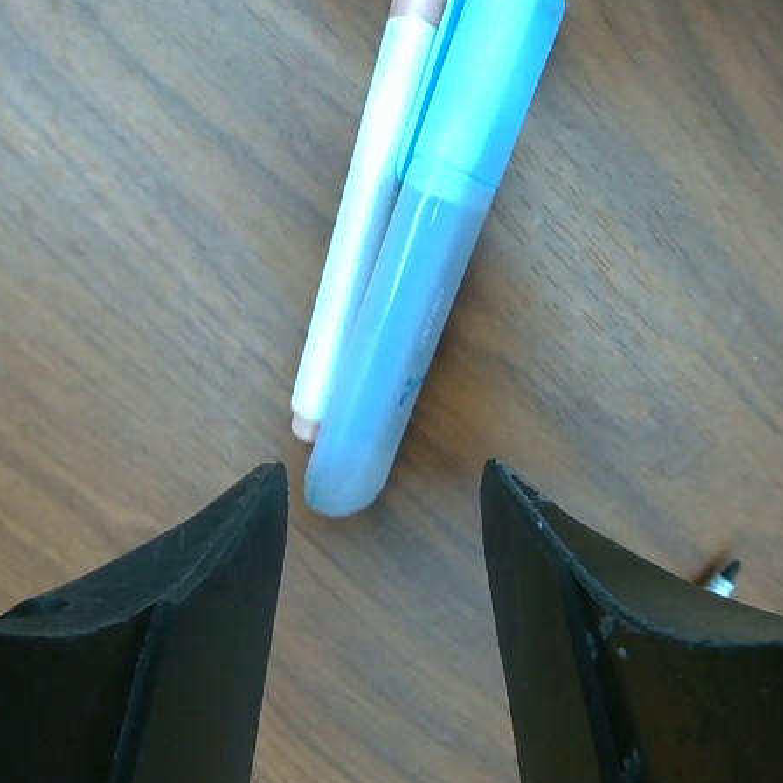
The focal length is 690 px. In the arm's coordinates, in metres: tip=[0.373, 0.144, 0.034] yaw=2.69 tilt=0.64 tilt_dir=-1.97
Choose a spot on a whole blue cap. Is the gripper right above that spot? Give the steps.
Whole blue cap: pixel (504, 13)
Going straight down, the gripper lands at: (385, 446)
Error right in the image ≈ 0.023 m
Error up in the image ≈ 0.092 m
Image right, in the arm's axes = (cos(yaw), sin(yaw)) = (cos(2.69), sin(2.69)) = (-0.900, 0.436)
Image up, in the arm's axes = (-sin(yaw), cos(yaw)) = (-0.436, -0.900)
Move = error right * image right + error up * image up = 0.023 * (-0.900, 0.436) + 0.092 * (-0.436, -0.900) = (-0.061, -0.073) m
Target = tip + move = (0.373, 0.144) + (-0.061, -0.073) = (0.312, 0.071) m
Length of the move = sqrt((-0.061)^2 + (-0.073)^2) = 0.095 m
Lined up (within 0.02 m)? 0.095 >= 0.02, so no
